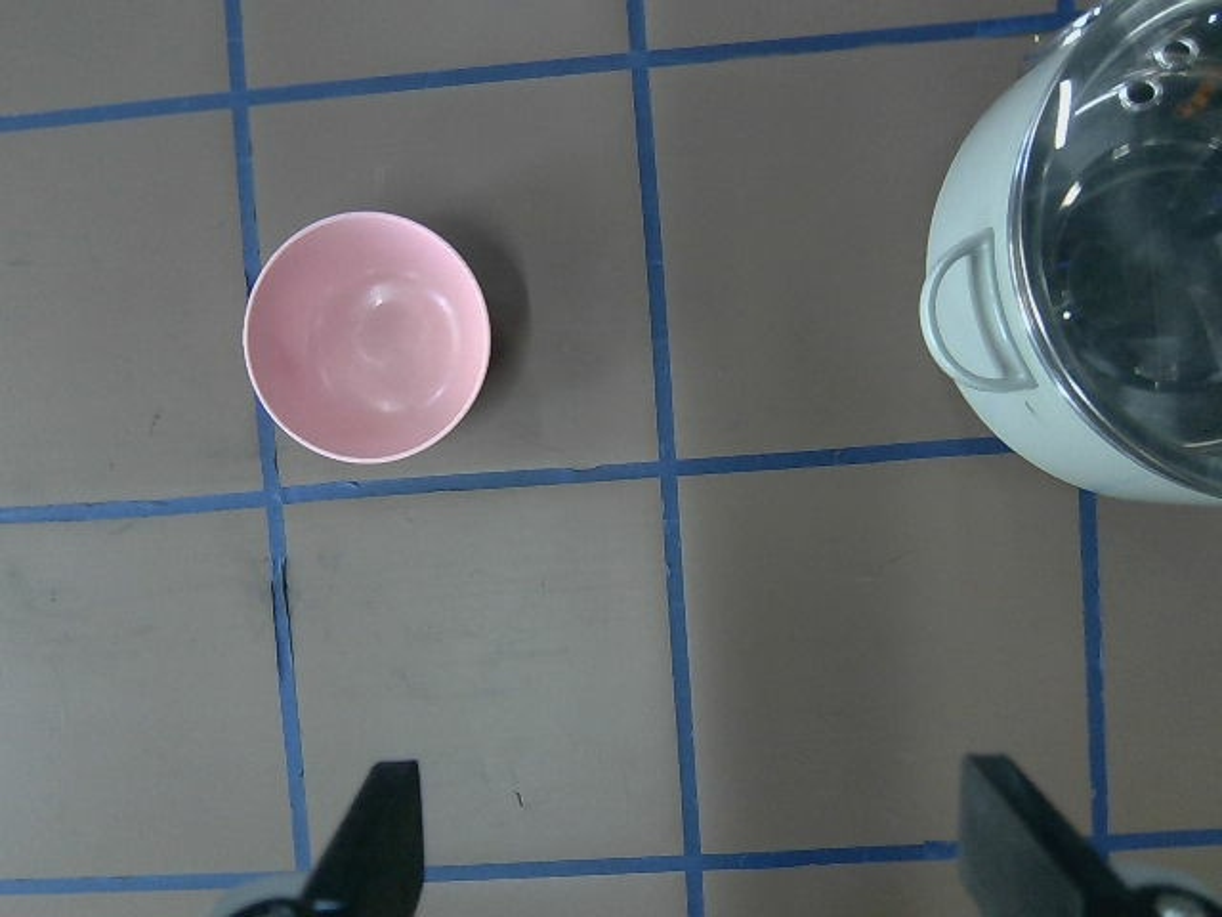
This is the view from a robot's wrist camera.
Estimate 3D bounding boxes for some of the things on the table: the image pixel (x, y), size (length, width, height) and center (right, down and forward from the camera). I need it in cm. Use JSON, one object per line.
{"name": "pink bowl", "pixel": [367, 335], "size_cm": [13.4, 12.8, 5.1], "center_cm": [-13.3, -6.7, 50.8]}

